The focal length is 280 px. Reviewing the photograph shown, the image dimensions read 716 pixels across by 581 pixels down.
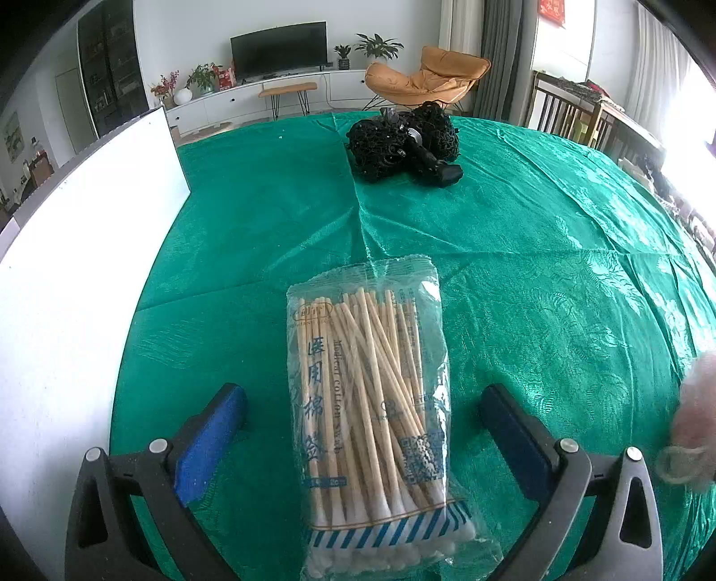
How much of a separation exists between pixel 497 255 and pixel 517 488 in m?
0.132

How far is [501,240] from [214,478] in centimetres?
20.9

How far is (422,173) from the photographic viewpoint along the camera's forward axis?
20.1 centimetres

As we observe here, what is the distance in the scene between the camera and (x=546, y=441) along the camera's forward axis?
6.1 cm

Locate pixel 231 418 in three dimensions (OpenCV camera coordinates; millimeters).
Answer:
(-49, 42, 90)

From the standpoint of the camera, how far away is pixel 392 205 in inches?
7.31

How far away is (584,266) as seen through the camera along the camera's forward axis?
0.506 feet

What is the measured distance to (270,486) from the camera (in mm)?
86

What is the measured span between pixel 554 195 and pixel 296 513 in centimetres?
32.1

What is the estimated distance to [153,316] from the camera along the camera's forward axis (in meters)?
0.132

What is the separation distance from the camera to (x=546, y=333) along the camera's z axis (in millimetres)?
123

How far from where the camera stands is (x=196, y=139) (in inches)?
69.49

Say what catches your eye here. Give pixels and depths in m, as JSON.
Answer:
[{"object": "green-covered desk", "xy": [560, 267], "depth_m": 0.153}]

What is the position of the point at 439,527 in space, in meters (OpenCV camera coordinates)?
(0.020, 0.057, 0.053)

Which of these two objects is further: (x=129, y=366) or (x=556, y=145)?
(x=556, y=145)

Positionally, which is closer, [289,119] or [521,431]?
[521,431]

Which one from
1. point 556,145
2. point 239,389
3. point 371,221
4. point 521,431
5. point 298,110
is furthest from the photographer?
point 298,110

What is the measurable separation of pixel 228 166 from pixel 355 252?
20.4cm
